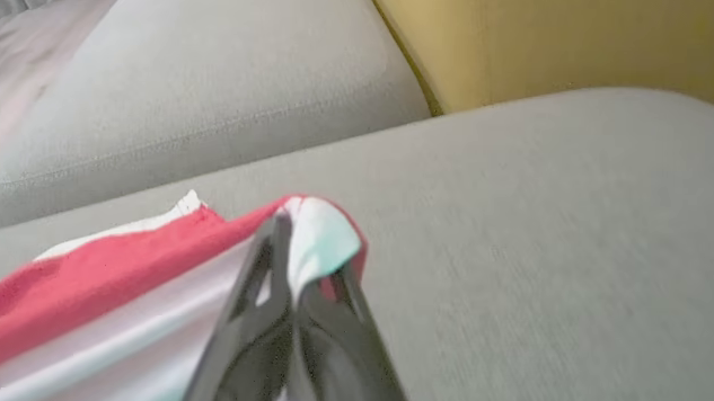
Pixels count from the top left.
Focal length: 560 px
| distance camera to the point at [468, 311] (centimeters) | 28.5 |
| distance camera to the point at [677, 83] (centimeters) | 58.5 |
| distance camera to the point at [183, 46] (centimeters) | 77.0 |
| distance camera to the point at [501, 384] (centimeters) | 25.1 |
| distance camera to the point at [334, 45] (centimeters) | 69.9 |
